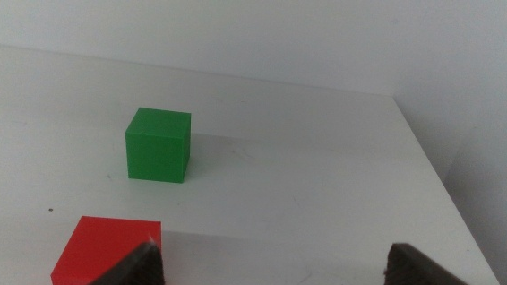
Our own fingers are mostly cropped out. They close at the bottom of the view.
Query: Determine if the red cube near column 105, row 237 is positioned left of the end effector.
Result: yes
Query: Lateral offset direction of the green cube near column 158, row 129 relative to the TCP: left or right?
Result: For the green cube near column 158, row 129, it's left.
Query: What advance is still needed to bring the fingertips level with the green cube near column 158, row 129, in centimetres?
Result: The green cube near column 158, row 129 is 24.9 centimetres ahead.
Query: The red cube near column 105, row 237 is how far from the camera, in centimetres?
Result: It's about 24.2 centimetres away.
